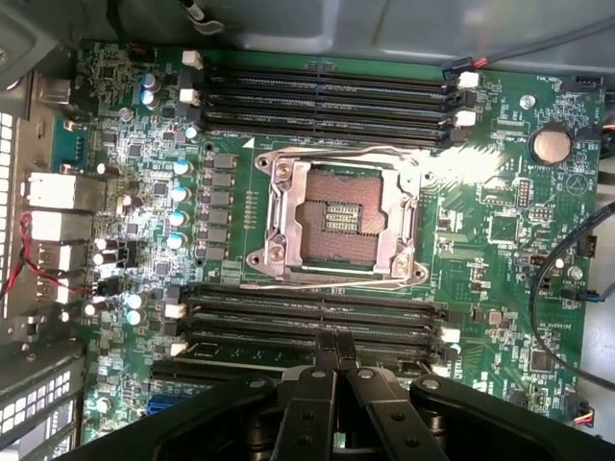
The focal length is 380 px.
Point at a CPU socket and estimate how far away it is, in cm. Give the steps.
Position in the image: (342, 211)
Edges: (267, 218), (416, 218)
Apparent size = 416 - 267 = 149 px
Actual size ≈ 8.2 cm
Depth = focal length × actual size / apparent size = 380 × 8.2 / 149 = 20.9 cm
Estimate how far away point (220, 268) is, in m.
0.217
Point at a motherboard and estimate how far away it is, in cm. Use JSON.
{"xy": [293, 197], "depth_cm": 20.7}
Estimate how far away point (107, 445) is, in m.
0.072
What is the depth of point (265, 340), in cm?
21.5
